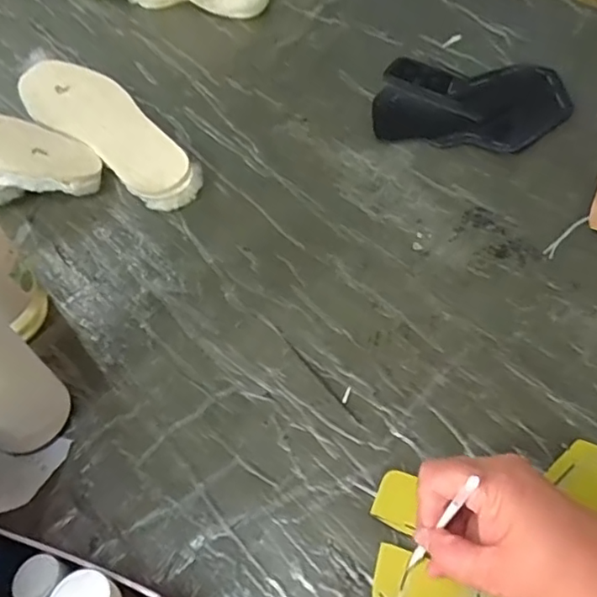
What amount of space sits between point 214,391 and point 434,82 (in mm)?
391

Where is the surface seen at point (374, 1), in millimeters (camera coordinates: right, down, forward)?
(90, -352, 700)

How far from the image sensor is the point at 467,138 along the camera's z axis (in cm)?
58.3

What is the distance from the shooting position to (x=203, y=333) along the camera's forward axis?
0.490 meters

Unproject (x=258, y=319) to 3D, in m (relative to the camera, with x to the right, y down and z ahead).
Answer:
(-0.033, 0.017, 0.494)

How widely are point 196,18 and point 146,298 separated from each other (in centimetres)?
39.8

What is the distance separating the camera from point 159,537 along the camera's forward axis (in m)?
0.405

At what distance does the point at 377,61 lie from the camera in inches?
25.52

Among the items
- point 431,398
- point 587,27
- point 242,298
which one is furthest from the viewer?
point 587,27

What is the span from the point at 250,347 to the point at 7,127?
12.94 inches

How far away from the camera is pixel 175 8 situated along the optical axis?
72.6 centimetres

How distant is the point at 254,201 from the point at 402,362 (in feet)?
0.704

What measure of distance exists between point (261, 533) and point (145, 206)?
32.0 cm

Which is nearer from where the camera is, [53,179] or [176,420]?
[176,420]

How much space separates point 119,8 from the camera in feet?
2.367

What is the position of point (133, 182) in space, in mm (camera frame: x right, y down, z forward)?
(-156, -109, 558)

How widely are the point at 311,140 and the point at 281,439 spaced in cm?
31.3

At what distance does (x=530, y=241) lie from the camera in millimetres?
512

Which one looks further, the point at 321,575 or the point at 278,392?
the point at 278,392

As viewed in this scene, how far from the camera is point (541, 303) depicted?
47.7 centimetres

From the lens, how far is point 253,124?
2.023 feet

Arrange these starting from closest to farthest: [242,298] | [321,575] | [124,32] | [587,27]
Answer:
[321,575]
[242,298]
[587,27]
[124,32]

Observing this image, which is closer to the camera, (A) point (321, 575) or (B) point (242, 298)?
(A) point (321, 575)
